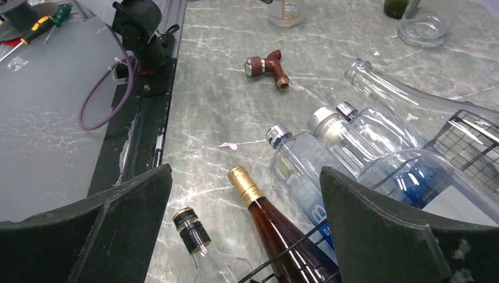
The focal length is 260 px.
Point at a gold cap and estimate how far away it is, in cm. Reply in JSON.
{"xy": [250, 193], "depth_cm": 34.2}
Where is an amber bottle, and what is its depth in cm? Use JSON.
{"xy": [303, 266], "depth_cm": 27.7}
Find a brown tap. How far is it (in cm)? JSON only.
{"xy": [259, 65], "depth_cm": 50.6}
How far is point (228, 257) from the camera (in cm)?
29.9
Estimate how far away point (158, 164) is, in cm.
44.2
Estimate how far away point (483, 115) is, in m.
0.23
